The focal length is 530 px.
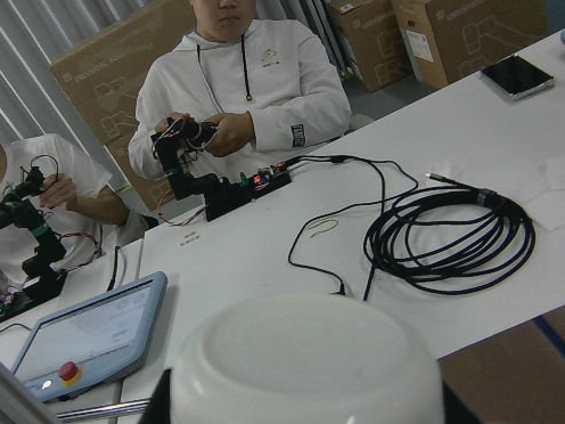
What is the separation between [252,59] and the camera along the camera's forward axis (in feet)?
4.496

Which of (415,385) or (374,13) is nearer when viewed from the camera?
(415,385)

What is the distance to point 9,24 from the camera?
2.892m

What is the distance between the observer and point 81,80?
265.7 cm

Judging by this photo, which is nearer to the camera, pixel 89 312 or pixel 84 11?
pixel 89 312

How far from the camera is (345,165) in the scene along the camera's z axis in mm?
1053

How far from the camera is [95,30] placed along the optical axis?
9.802ft

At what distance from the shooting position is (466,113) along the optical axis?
1.014 m

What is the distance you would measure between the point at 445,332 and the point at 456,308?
0.127ft

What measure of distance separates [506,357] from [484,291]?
180 millimetres

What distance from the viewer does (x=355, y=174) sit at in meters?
1.013

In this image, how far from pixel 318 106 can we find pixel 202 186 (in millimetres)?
390

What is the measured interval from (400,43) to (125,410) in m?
2.663

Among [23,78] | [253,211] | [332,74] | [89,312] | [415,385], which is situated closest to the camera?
[415,385]

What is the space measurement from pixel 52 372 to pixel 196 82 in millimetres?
818

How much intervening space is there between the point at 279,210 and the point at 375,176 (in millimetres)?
192

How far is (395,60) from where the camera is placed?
9.831ft

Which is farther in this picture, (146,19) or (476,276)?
(146,19)

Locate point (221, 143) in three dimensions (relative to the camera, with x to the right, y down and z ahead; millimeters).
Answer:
(-147, -166, 1270)

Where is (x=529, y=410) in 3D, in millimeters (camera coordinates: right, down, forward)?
(208, 168, 460)

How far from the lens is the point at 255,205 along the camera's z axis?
1081mm

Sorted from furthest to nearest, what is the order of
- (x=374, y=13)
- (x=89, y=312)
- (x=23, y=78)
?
(x=23, y=78), (x=374, y=13), (x=89, y=312)

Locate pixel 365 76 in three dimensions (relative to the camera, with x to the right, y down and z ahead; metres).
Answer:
(0.475, -0.779, 3.062)
